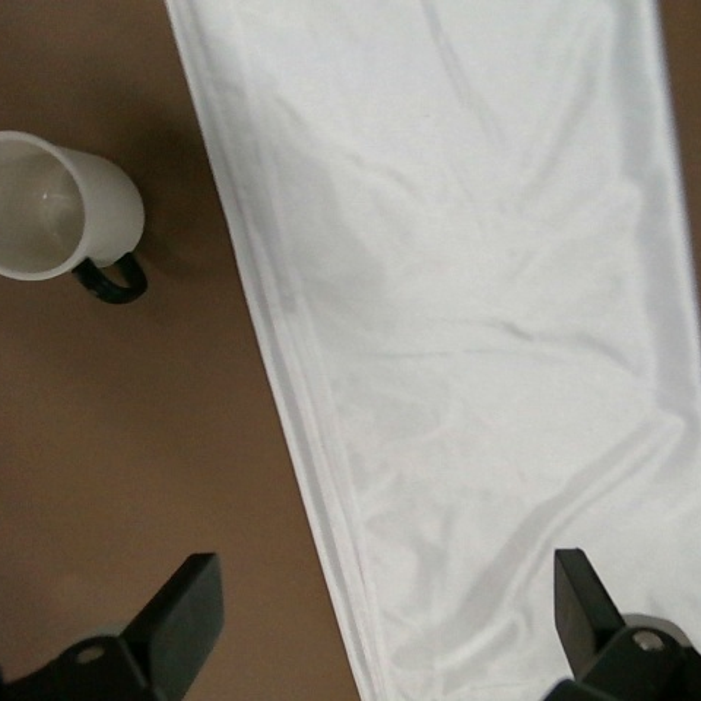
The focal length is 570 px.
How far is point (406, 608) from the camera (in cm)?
51.6
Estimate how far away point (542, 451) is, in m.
0.48
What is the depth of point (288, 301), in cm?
45.7
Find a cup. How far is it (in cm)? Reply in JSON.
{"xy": [46, 211], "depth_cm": 43.6}
